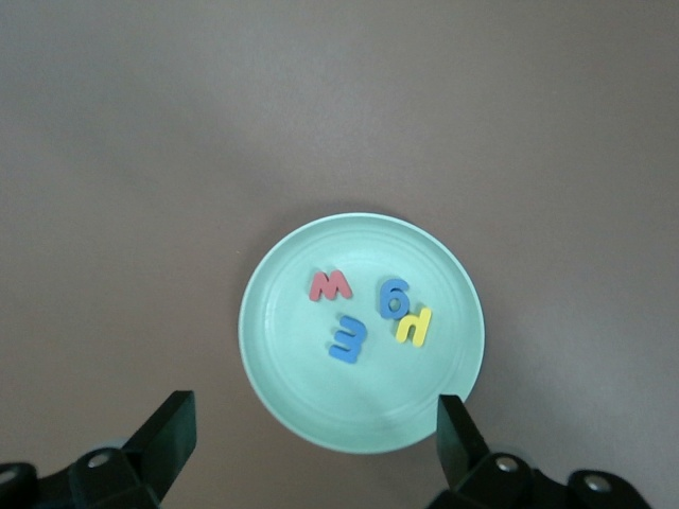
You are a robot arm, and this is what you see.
<question>So how far is the surface at (223, 202) from the surface at (192, 197)? Use a full sentence.</question>
<answer>The 3D distance between the surface at (223, 202) and the surface at (192, 197) comes to 29 mm.</answer>
<question>depth from camera for the surface at (638, 77)
Use a full sentence.</question>
<answer>The distance between the lens and the surface at (638, 77) is 321 mm.</answer>
<question>What's the depth to the surface at (246, 375)? Use a full sentence.</question>
<answer>The surface at (246, 375) appears at a camera distance of 375 mm.</answer>
